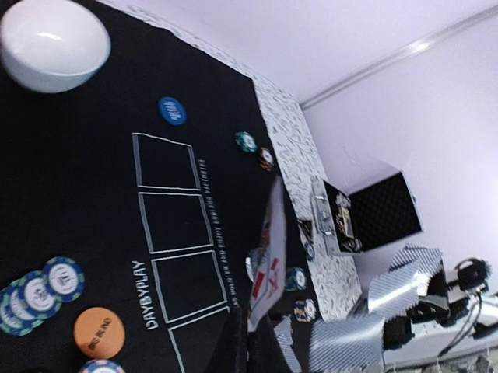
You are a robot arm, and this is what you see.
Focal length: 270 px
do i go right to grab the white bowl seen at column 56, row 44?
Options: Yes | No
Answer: No
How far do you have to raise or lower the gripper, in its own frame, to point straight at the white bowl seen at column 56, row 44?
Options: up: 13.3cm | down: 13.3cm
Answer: up: 13.3cm
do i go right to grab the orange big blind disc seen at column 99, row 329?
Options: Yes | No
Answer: No
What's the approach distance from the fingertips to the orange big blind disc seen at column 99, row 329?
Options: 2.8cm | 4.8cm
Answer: 4.8cm
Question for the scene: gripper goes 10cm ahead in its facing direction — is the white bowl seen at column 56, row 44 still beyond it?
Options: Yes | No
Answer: Yes
